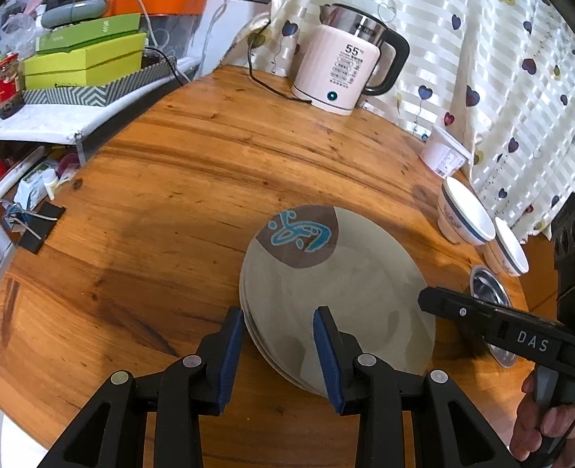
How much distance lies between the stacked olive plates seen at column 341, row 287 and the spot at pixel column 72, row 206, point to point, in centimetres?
roughly 23.3 centimetres

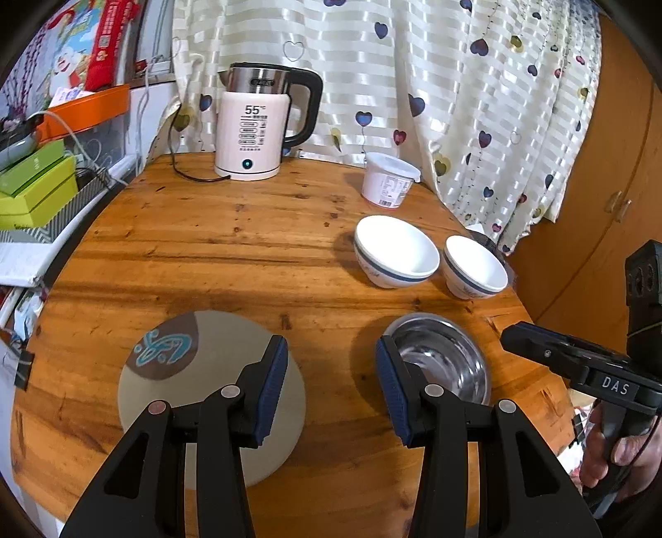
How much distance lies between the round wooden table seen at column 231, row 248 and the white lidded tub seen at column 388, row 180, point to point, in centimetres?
roughly 31.5 centimetres

